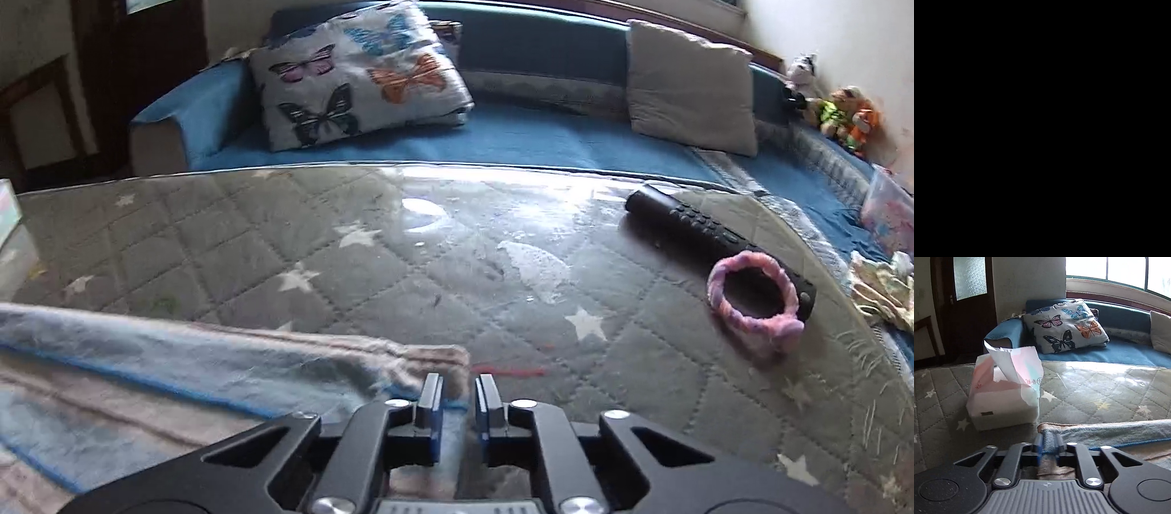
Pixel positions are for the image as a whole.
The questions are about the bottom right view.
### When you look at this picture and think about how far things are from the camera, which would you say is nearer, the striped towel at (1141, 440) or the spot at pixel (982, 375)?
striped towel at (1141, 440)

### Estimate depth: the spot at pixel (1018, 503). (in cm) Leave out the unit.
4.2

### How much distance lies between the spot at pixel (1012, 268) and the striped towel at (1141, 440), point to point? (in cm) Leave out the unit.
180.2

